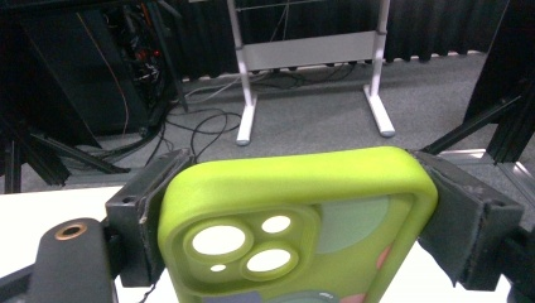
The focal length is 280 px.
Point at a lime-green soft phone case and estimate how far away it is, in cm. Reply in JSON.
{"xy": [290, 229], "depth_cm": 7.4}
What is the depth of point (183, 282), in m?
0.077
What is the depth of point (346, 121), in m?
1.547
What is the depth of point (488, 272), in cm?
7.0
